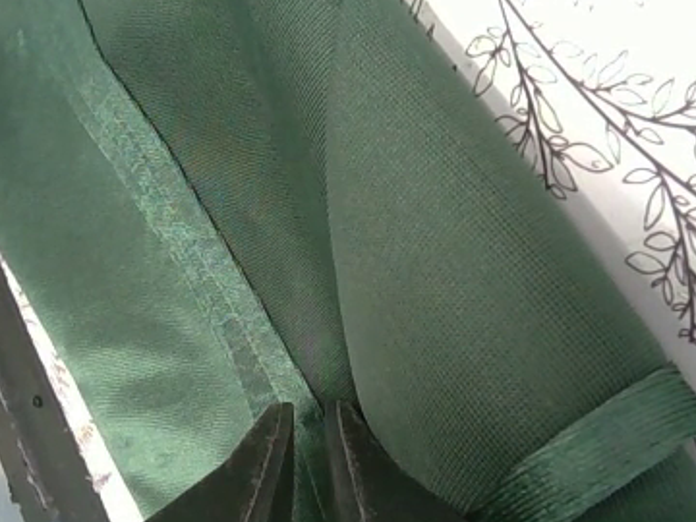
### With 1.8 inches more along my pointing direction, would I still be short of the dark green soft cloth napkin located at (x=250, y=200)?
Nope

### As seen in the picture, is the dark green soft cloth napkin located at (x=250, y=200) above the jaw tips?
Yep

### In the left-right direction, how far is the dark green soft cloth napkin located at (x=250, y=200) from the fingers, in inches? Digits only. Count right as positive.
-0.5

